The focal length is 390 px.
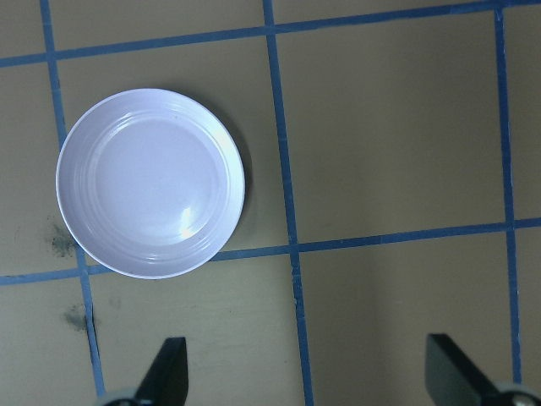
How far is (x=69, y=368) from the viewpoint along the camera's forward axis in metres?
0.449

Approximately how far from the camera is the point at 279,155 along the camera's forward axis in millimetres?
426

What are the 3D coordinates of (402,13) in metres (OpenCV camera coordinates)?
(0.135, -0.197, 0.412)

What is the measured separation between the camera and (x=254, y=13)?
0.414m

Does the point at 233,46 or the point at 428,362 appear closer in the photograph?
the point at 428,362

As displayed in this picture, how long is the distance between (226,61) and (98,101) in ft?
0.480

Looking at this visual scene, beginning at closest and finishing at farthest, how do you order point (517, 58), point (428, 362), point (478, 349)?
point (428, 362) → point (517, 58) → point (478, 349)

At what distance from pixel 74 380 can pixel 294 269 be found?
0.286m

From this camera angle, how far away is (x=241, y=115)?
16.64 inches

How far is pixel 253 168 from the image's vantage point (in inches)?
16.82

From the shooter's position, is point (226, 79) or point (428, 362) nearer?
point (428, 362)

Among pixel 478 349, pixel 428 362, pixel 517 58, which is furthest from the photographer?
pixel 478 349

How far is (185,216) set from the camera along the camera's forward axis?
16.95 inches

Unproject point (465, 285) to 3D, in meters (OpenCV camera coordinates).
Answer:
(0.212, 0.094, 0.435)

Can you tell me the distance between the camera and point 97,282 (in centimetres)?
44.0

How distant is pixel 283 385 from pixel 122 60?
40.3 centimetres

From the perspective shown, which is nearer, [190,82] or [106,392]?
[190,82]

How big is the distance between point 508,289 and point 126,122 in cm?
45.8

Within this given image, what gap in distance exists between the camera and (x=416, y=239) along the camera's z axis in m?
0.431

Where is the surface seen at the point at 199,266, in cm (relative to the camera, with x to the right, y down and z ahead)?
(-8.4, 7.3, 43.7)

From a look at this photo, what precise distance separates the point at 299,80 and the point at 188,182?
0.162m

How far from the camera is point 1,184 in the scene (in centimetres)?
43.2

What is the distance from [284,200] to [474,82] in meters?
0.239
